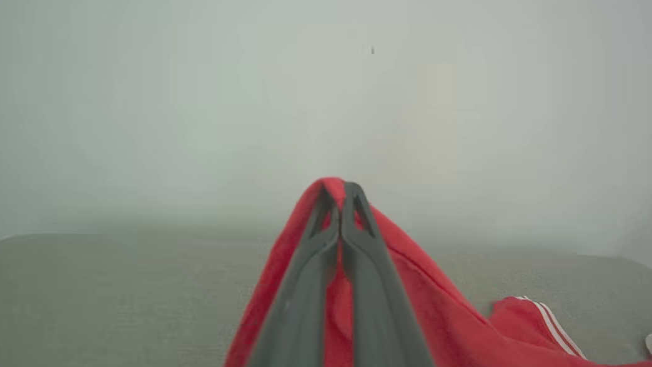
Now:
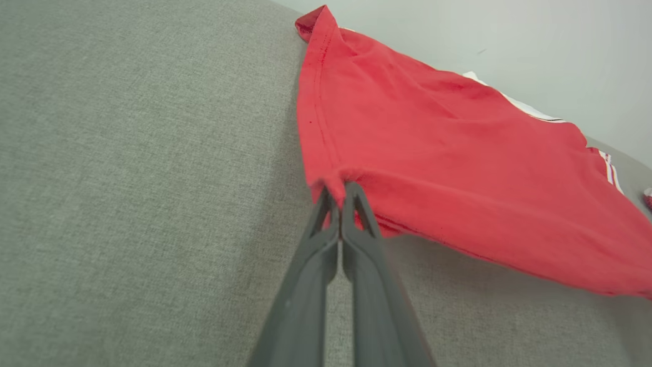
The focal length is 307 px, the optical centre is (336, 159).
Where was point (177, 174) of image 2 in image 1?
out of view
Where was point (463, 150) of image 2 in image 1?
out of view
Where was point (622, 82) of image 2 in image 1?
[610, 195]
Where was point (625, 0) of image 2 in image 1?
[583, 133]
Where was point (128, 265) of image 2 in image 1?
out of view
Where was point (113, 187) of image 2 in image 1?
out of view
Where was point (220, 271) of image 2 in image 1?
out of view
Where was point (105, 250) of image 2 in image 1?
out of view
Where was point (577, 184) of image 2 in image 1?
out of view
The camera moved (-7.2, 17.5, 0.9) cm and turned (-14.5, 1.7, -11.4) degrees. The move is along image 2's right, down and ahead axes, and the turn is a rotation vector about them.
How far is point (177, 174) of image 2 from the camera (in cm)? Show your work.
Match in image 1: out of view, so can't triangulate
Estimated depth ≈ 16.9 cm
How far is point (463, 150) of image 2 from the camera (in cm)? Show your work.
Match in image 1: out of view, so can't triangulate
Estimated depth ≈ 25.8 cm
